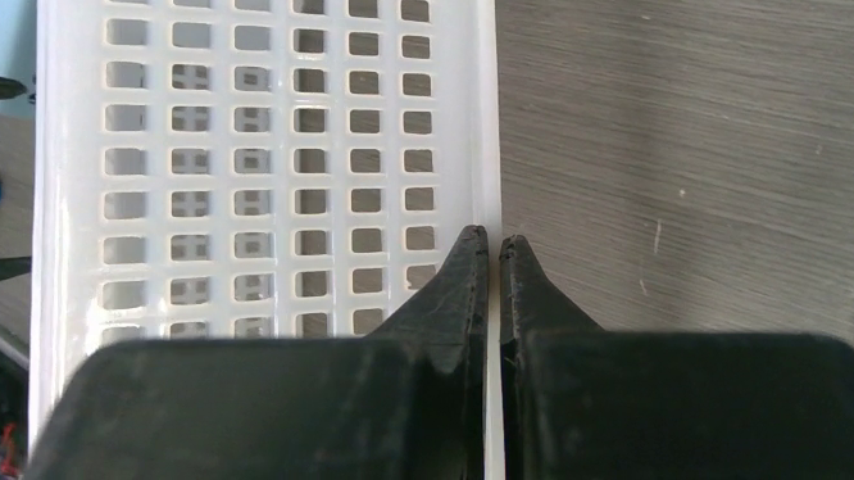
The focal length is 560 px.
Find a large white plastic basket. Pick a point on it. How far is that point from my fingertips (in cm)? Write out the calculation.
Where the fingertips would meet: pixel (496, 246), depth ~ 14.9 cm
Large white plastic basket: pixel (271, 134), depth ~ 16.0 cm
Forward = object depth - fingertip depth = 16.0 - 14.9 = 1.1 cm
Right of the fingertips ~ -6.5 cm
Down from the fingertips ~ -3.1 cm
Total distance = sqrt(forward**2 + right**2 + down**2) = sqrt(1.1**2 + (-6.5)**2 + (-3.1)**2) = 7.3 cm
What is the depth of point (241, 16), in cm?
15.8
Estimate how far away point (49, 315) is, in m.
0.138
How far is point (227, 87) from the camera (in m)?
0.158
